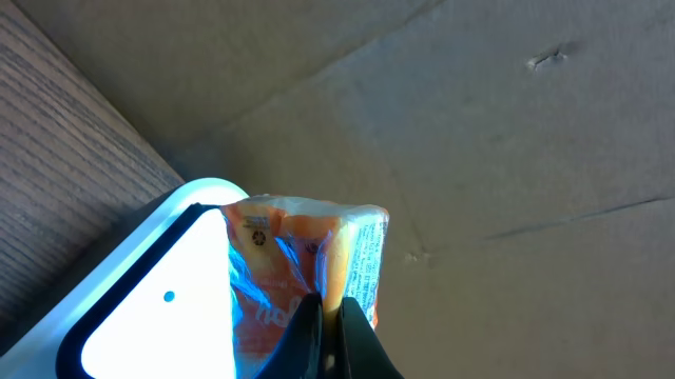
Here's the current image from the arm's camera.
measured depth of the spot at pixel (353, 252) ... 91 millimetres
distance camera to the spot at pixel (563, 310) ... 240 millimetres
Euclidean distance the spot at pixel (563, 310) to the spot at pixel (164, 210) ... 264 millimetres
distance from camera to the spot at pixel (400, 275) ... 259 millimetres
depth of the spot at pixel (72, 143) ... 186 millimetres
